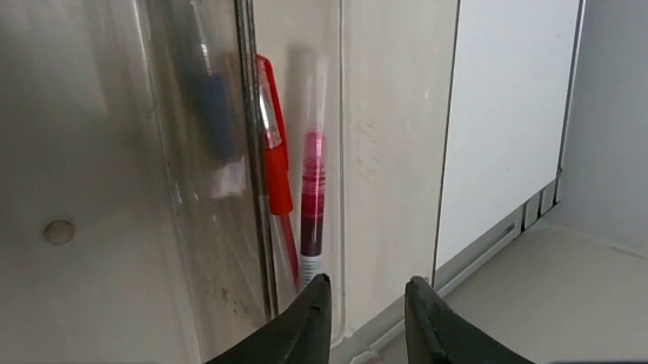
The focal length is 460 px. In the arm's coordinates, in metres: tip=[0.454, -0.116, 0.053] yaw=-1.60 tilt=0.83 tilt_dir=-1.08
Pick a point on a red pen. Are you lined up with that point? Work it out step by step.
Red pen: at (278, 161)
Where the gripper would land, going straight down: (257, 217)
Error right in the picture ≈ 0.010 m
Error up in the picture ≈ 0.023 m
Picture right, in the arm's axes = (cos(yaw), sin(yaw)) = (cos(-1.60), sin(-1.60)) = (-0.029, -1.000)
Picture up, in the arm's axes = (-sin(yaw), cos(yaw)) = (1.000, -0.029)
Move = error right × picture right + error up × picture up = 0.010 × (-0.029, -1.000) + 0.023 × (1.000, -0.029) = (0.023, -0.011) m
New position = tip + move = (0.454, -0.116) + (0.023, -0.011) = (0.477, -0.127) m
Distance to move = √(0.023² + (-0.011)²) = 0.025 m
Lined up (within 0.02 m)? 0.025 ≥ 0.02, so no
